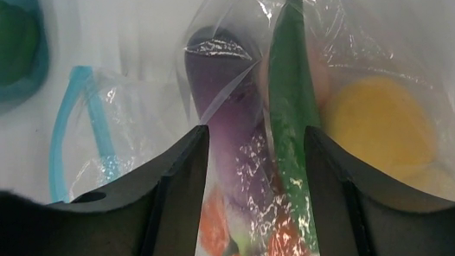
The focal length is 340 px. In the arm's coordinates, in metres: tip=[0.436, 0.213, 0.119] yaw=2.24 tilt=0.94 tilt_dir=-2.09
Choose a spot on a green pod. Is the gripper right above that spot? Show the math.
Green pod: pixel (293, 106)
Going straight down, the gripper lands at: (288, 123)
Error right in the image ~ 0.002 m
Error up in the image ~ 0.010 m
Image right, in the arm's axes = (cos(yaw), sin(yaw)) = (cos(2.24), sin(2.24)) = (-0.620, 0.784)
Image up, in the arm's axes = (-sin(yaw), cos(yaw)) = (-0.784, -0.620)
Move = error right * image right + error up * image up = 0.002 * (-0.620, 0.784) + 0.010 * (-0.784, -0.620) = (-0.009, -0.005) m
Goal = tip + move = (0.436, 0.213) + (-0.009, -0.005) = (0.427, 0.208) m
Length of the move = sqrt((-0.009)**2 + (-0.005)**2) = 0.010 m
Lined up (within 0.02 m)? 0.010 < 0.02, so yes
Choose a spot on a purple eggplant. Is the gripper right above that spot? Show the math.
Purple eggplant: pixel (220, 63)
Going straight down, the gripper lands at: (288, 123)
Error right in the image ~ -0.043 m
Error up in the image ~ 0.034 m
Image right, in the arm's axes = (cos(yaw), sin(yaw)) = (cos(2.24), sin(2.24)) = (-0.620, 0.784)
Image up, in the arm's axes = (-sin(yaw), cos(yaw)) = (-0.784, -0.620)
Move = error right * image right + error up * image up = -0.043 * (-0.620, 0.784) + 0.034 * (-0.784, -0.620) = (0.000, -0.055) m
Goal = tip + move = (0.436, 0.213) + (0.000, -0.055) = (0.436, 0.158) m
Length of the move = sqrt(0.000**2 + (-0.055)**2) = 0.055 m
Lined up (within 0.02 m)? 0.055 >= 0.02, so no
